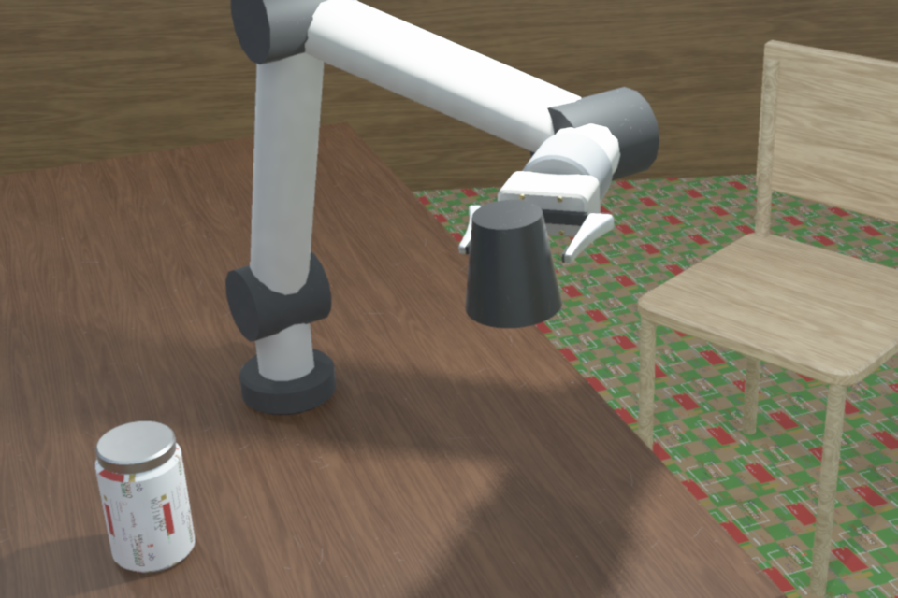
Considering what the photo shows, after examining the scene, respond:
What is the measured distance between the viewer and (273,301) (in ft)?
4.92

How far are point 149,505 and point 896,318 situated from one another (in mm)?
1499

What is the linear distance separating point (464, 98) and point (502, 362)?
0.47 m

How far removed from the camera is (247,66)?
3.99 m

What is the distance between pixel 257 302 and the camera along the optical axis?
148.8 centimetres

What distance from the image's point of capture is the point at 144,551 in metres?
1.28

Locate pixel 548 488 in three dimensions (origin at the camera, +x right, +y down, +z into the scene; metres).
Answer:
(0.105, 0.200, 1.401)

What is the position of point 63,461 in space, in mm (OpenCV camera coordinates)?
(-433, 182, 1490)

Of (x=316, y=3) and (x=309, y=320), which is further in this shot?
(x=309, y=320)

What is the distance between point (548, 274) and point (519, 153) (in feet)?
10.17

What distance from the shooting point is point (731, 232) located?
12.433 ft

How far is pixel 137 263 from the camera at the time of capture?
6.441 feet

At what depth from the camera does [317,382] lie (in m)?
1.56

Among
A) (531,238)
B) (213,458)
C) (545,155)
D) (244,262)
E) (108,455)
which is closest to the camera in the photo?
(531,238)

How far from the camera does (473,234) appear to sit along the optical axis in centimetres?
105.7

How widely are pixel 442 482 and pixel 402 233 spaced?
676 mm

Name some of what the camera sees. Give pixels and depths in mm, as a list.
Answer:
- cup (511, 266): 1047 mm

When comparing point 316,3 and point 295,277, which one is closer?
point 316,3
